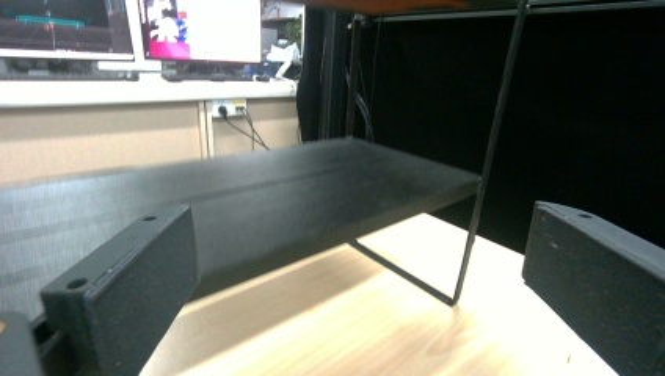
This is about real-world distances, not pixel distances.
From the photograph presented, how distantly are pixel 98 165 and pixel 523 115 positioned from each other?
1.579m

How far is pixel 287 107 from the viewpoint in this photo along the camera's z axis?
186.6 centimetres

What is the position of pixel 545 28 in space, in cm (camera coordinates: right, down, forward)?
(60.4, -45.6, 96.2)

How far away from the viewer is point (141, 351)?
6.4 cm

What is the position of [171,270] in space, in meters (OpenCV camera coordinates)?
(-0.036, 0.018, 0.076)

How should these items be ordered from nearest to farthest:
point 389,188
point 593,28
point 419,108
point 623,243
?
point 623,243 < point 389,188 < point 593,28 < point 419,108

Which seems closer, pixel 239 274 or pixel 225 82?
pixel 239 274

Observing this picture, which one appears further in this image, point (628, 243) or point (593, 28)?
point (593, 28)

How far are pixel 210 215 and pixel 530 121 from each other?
1070 mm

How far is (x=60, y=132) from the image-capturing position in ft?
4.150

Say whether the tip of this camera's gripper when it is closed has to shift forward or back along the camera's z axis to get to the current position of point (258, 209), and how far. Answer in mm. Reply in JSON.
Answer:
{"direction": "forward", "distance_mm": 135}

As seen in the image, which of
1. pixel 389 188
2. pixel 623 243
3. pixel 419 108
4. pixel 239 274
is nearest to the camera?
pixel 623 243

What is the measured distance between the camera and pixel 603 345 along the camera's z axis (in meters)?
0.076

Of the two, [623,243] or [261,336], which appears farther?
[261,336]

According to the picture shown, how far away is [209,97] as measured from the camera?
1539 millimetres

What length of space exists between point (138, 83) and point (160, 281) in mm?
1657

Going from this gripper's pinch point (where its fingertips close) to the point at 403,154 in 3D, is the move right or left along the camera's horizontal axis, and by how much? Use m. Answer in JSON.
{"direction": "right", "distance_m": 0.073}

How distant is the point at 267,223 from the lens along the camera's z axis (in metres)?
0.231

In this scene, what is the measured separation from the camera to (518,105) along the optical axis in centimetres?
104.6

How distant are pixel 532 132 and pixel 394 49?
61.2cm

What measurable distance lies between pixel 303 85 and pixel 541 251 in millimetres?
1623

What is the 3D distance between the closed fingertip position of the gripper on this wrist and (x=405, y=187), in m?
0.192

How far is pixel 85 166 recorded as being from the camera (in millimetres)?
1350

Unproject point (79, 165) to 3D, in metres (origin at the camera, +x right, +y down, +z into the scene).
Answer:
(-1.001, -0.093, 1.334)

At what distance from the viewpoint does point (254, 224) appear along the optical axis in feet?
0.750

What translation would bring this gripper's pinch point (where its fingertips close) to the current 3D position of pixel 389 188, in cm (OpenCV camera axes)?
(3.9, -0.7, 17.7)

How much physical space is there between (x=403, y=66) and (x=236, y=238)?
1.268 meters
